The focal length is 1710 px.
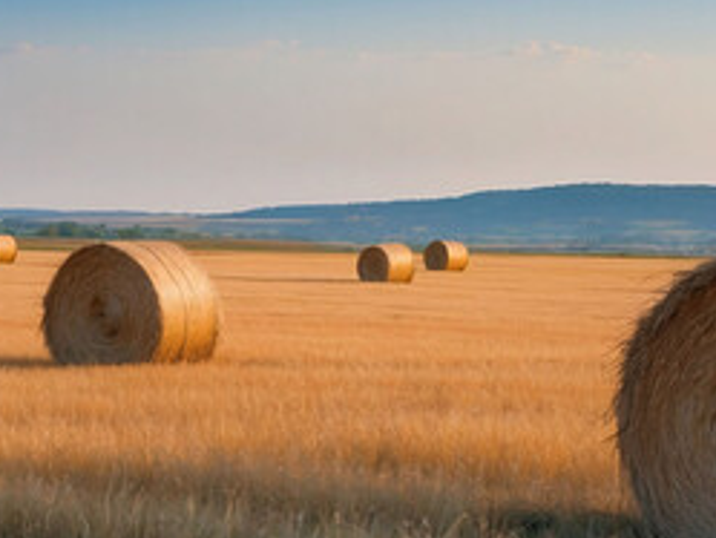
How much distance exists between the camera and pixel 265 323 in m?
23.3

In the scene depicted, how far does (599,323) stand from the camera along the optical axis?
25.7 m

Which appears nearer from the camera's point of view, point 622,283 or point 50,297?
point 50,297

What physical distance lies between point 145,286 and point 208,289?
92 cm

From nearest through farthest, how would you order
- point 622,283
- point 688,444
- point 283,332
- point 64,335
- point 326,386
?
point 688,444, point 326,386, point 64,335, point 283,332, point 622,283

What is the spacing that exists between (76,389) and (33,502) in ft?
19.0

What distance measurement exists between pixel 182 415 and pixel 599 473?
319 centimetres

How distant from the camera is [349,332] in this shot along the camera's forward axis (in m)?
21.7

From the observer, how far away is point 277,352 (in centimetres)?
1775

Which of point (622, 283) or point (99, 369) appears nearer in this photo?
point (99, 369)

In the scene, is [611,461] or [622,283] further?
[622,283]

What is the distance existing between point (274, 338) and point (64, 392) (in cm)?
710

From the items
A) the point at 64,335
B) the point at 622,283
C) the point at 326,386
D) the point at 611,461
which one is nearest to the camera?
the point at 611,461

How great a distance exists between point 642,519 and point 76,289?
373 inches

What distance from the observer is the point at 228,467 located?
9008mm

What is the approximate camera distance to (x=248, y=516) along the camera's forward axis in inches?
319

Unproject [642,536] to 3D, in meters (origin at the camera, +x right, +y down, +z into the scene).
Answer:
(1.38, 1.31, 8.68)

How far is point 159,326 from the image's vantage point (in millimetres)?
16385

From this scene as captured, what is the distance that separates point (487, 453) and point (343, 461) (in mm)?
843

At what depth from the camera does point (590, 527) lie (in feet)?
27.9

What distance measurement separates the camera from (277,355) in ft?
57.0

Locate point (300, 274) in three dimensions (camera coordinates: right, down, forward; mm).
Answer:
(-1627, 163, 48441)

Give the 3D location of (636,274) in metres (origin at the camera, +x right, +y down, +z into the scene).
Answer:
(9.02, 0.19, 58.08)
